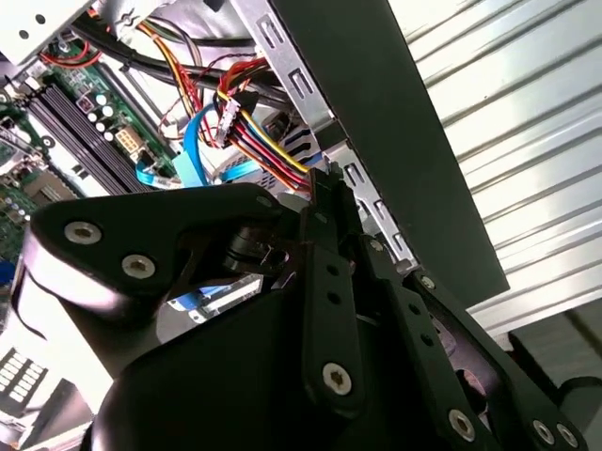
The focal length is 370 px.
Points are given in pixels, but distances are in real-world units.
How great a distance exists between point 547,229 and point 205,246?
403 millimetres

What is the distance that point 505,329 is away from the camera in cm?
46.1

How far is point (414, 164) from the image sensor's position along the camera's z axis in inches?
6.42

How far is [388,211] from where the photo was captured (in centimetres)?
18.0

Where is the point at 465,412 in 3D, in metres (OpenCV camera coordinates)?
(0.031, 0.036, 0.070)

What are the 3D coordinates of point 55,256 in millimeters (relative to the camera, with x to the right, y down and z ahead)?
(-44, 6, 67)

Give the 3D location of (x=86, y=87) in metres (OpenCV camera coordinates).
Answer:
(-0.170, -0.108, 0.292)

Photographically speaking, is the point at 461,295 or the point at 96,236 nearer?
the point at 96,236

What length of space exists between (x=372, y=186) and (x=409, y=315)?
91 millimetres

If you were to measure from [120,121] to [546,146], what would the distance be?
1.236 feet

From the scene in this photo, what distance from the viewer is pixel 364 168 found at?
0.554 ft

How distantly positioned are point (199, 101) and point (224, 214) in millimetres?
168

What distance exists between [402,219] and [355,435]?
5.03 inches

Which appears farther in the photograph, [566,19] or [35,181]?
[35,181]

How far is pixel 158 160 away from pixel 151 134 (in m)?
0.022

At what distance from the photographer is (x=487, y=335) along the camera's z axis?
0.348ft

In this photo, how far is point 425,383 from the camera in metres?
0.072

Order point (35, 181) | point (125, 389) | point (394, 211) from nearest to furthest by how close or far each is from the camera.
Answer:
point (125, 389)
point (394, 211)
point (35, 181)

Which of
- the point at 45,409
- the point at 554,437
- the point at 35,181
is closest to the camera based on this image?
the point at 554,437

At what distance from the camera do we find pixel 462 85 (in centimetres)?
31.2

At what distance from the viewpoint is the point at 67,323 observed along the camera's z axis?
69 millimetres

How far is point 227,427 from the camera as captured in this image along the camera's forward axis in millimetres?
56
